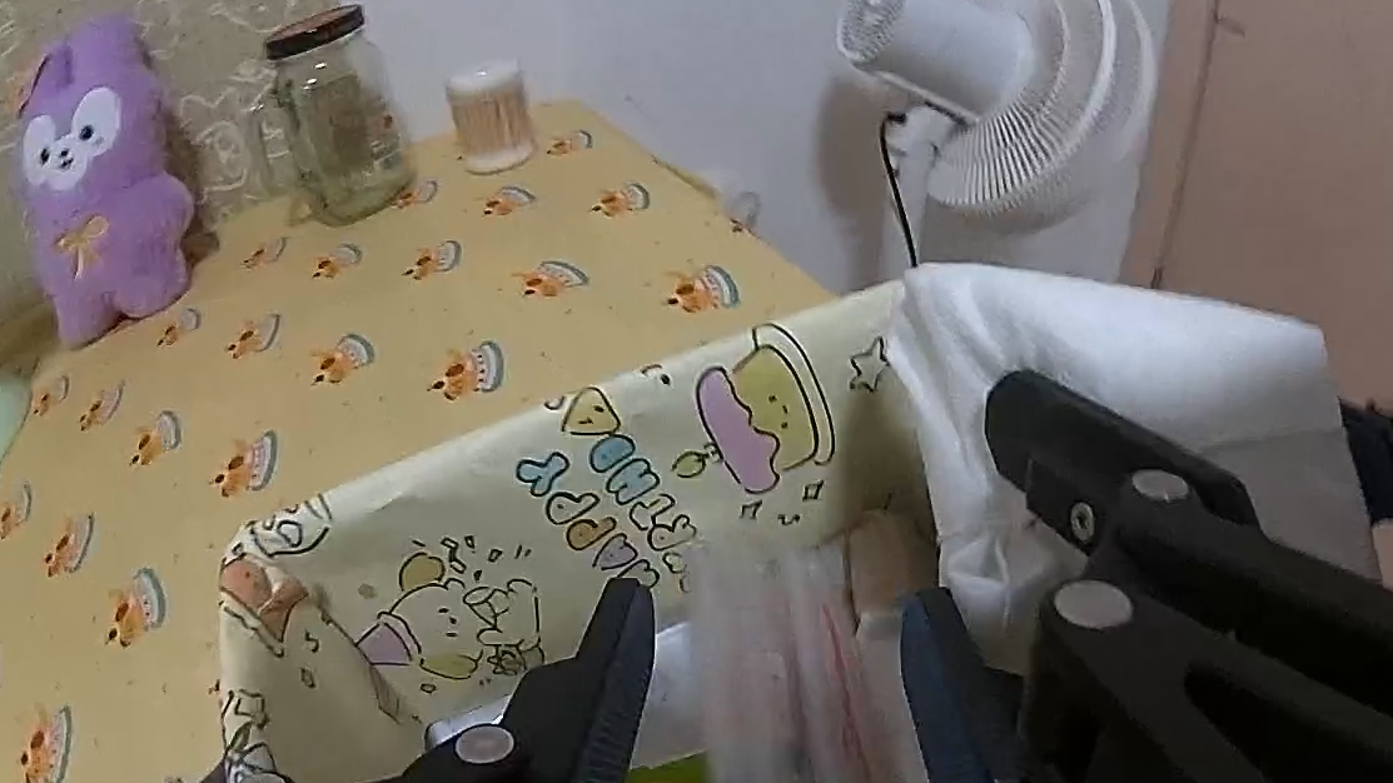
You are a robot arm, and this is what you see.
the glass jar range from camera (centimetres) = 41
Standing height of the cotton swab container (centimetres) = 7
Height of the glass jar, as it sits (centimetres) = 13
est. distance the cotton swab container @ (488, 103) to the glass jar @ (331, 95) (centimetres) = 11
